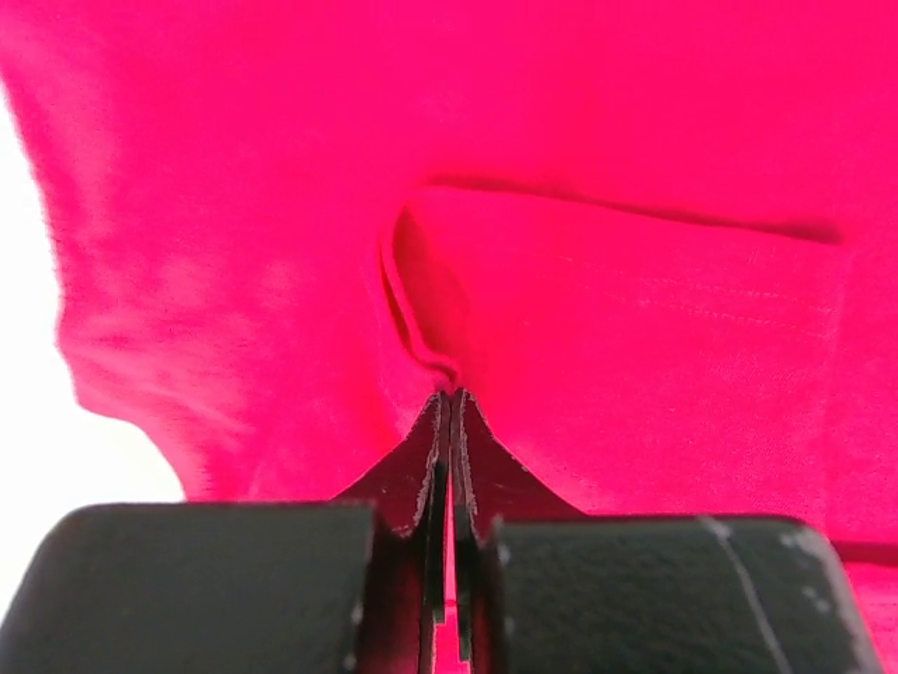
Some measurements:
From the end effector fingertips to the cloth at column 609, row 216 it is 0.06 meters.
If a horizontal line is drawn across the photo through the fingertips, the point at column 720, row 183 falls above it.
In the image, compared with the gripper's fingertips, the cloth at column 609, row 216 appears higher.
